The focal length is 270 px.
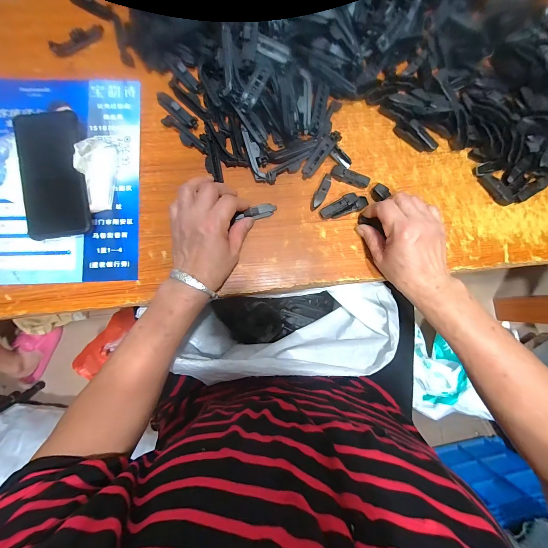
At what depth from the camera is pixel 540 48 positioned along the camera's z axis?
1.245ft

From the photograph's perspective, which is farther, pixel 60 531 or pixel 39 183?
pixel 39 183

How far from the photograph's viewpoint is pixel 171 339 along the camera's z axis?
296 millimetres

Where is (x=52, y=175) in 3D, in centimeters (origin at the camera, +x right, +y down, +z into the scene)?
(-27.8, -12.4, 33.9)

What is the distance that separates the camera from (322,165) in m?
0.385

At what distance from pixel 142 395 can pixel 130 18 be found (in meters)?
0.504

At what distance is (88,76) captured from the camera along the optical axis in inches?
15.21

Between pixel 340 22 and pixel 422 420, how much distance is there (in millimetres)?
1158

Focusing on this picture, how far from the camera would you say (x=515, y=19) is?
1.276 feet

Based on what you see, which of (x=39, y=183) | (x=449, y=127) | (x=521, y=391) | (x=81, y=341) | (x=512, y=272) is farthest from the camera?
(x=512, y=272)

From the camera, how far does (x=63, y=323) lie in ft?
2.755

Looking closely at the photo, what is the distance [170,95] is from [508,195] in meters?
0.493

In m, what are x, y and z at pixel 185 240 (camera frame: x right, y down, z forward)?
(-0.100, -0.038, 0.306)

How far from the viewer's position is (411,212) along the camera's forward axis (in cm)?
30.7

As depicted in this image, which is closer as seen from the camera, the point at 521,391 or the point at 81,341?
the point at 521,391

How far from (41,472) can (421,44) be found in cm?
68.6

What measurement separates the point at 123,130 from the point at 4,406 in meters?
0.869

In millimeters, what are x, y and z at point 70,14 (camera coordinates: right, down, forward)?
(-293, -375, 389)

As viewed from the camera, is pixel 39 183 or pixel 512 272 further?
pixel 512 272

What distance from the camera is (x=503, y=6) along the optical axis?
1.301 feet

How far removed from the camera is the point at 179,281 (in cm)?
30.6

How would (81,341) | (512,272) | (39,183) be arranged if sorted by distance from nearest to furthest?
1. (39,183)
2. (81,341)
3. (512,272)

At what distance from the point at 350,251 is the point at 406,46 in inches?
12.70
